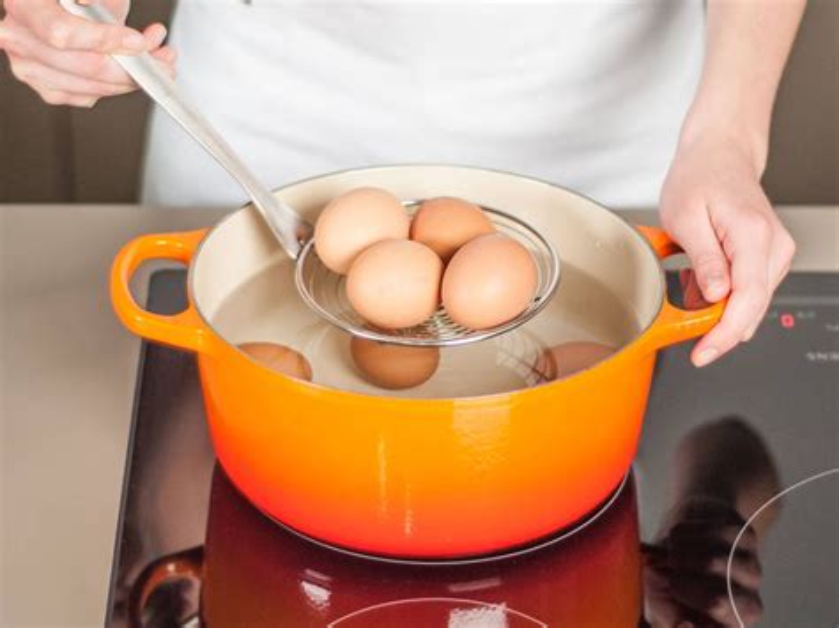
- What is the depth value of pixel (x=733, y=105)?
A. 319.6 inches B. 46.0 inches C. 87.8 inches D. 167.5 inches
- B
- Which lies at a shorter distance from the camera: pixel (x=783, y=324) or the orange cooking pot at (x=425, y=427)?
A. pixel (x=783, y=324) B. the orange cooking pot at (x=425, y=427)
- B
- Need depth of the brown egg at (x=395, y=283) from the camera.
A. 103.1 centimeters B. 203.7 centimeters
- A
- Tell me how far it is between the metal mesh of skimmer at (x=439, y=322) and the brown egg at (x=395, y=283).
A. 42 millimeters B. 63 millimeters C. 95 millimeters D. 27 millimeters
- B
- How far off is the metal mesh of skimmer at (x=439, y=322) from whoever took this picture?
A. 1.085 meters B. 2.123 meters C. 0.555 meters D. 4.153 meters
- A
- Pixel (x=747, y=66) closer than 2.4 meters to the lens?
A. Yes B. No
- A
